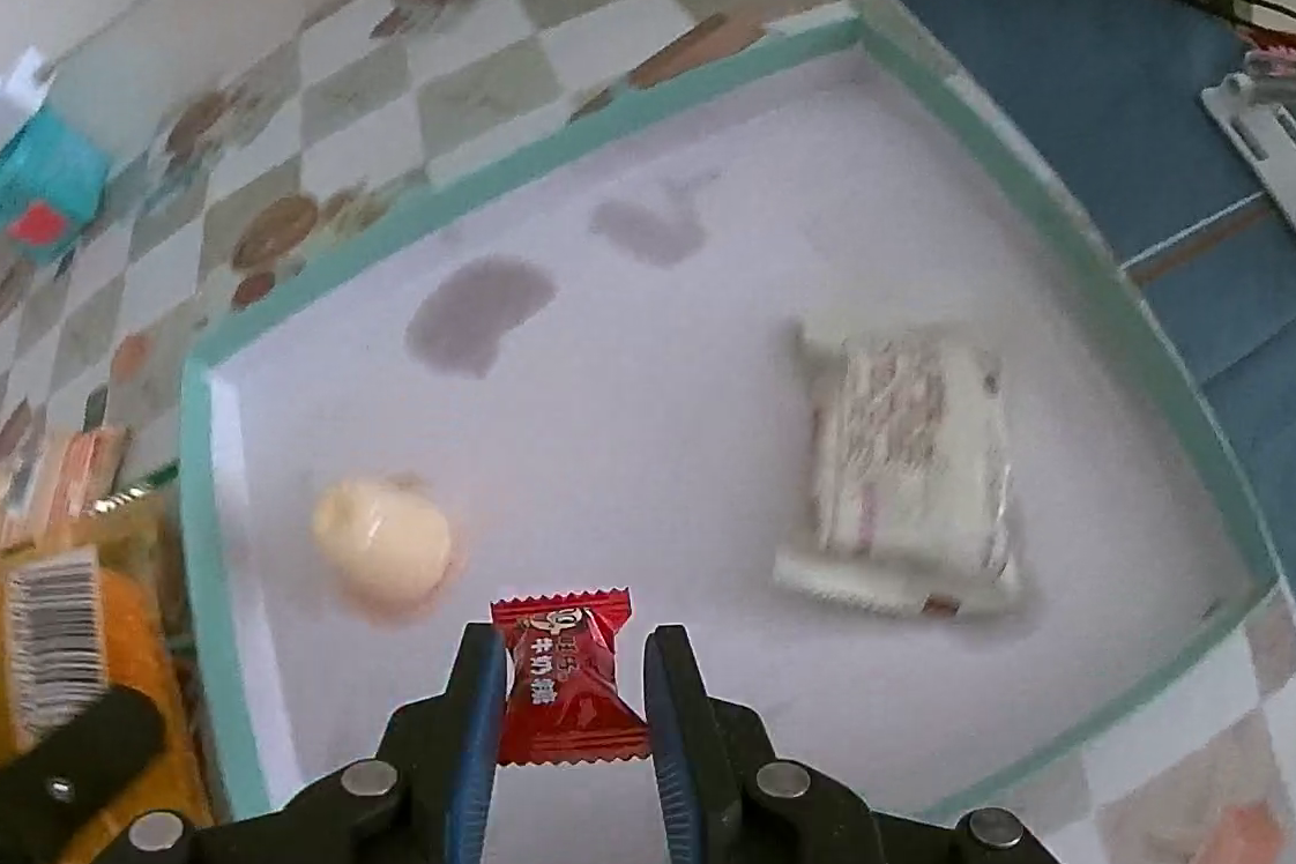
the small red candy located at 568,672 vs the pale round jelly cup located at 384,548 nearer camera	The small red candy
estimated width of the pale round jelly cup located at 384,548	3.6 centimeters
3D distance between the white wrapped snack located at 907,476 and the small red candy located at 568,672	9.6 centimeters
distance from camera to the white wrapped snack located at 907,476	16.1 centimeters
